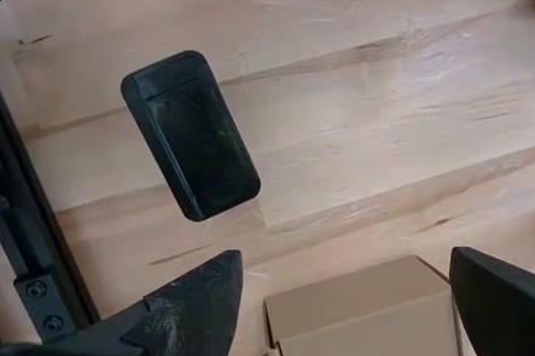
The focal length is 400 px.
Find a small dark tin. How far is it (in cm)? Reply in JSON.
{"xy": [190, 134], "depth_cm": 14.3}
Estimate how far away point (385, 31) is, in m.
0.23
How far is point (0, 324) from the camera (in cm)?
22.5
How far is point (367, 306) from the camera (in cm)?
21.6
